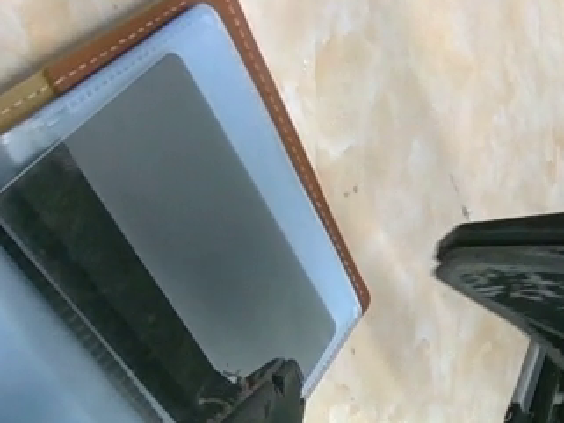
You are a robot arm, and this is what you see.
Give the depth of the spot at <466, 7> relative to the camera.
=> Around 31.4 cm.
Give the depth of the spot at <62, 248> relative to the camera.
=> Around 15.0 cm.
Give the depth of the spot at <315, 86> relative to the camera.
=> Around 23.1 cm.
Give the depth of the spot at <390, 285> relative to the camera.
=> Around 25.3 cm.
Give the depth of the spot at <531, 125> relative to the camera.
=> Around 36.2 cm.
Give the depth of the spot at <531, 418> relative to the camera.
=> Around 32.6 cm.
